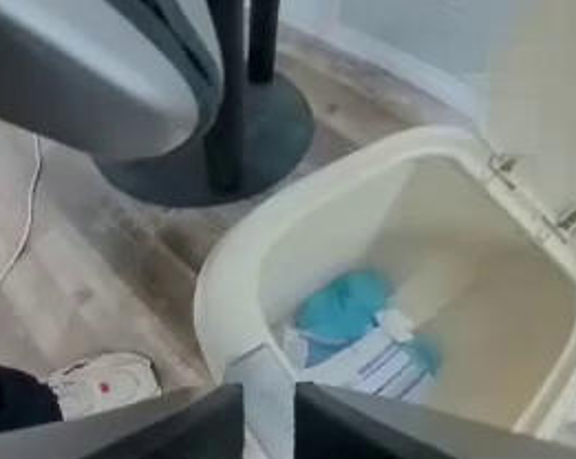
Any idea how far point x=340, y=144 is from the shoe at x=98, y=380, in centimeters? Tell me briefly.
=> The distance is about 72.3 centimeters.
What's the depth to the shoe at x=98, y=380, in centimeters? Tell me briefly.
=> I'd say 47.4 centimeters.
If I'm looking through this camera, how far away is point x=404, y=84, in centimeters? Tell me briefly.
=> The camera is 98.2 centimeters from point x=404, y=84.
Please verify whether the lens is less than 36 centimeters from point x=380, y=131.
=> no
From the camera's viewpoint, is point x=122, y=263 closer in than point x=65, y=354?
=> no
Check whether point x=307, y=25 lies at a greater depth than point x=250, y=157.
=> yes
